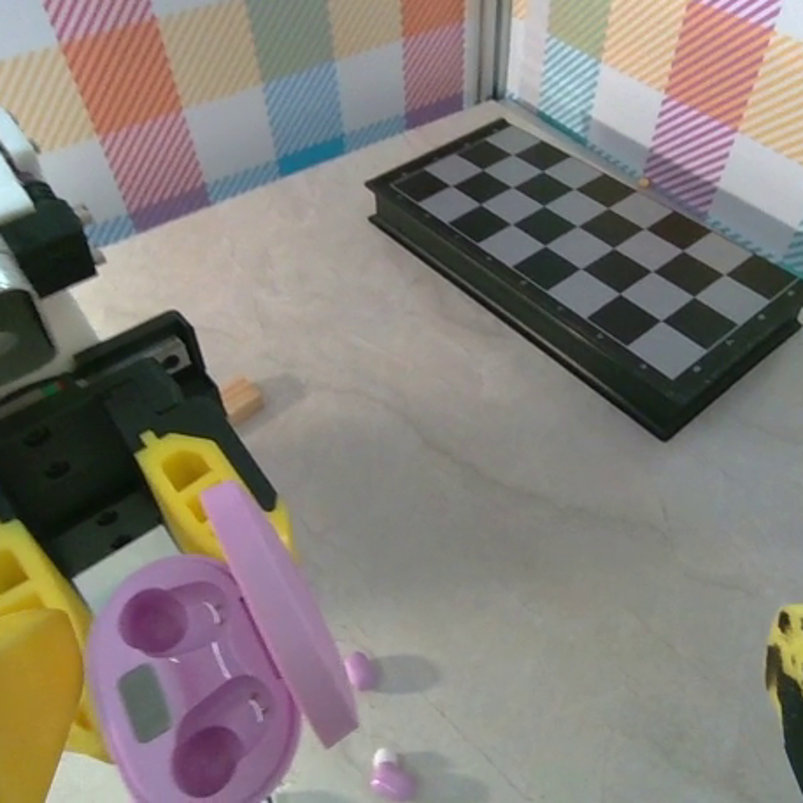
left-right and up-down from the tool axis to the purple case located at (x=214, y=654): Left 4.6 centimetres, down 5.0 centimetres.
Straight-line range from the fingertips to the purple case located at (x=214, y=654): 8.0 centimetres.
